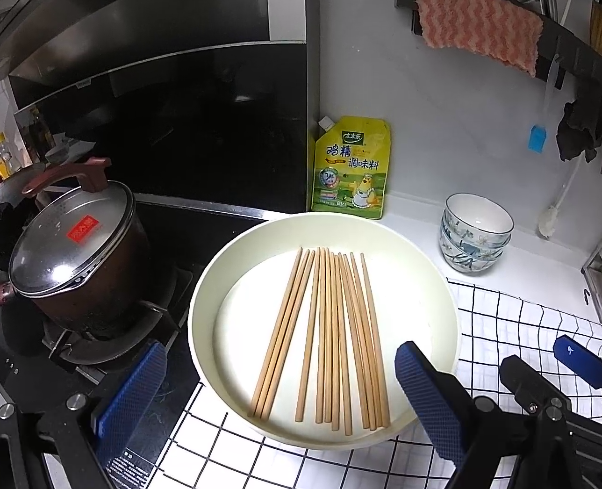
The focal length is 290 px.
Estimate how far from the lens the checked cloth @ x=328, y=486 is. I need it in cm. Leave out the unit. 21.1
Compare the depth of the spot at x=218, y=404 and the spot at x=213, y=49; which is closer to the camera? spot at x=218, y=404
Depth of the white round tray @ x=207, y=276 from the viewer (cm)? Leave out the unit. 30.8
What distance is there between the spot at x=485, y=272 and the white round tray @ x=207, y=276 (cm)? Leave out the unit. 44.1
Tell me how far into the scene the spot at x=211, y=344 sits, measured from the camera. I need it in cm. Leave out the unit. 30.1
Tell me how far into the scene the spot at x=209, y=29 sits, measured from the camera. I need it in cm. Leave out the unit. 29.4
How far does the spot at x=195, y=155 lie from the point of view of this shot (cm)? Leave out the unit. 45.3
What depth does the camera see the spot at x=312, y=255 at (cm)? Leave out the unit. 39.9
